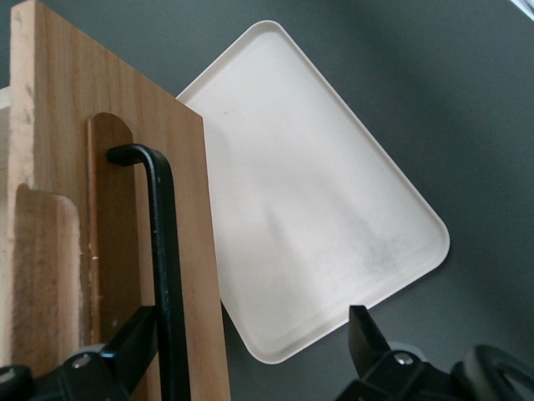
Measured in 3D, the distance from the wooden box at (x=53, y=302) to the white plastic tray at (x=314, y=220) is 0.296 metres.
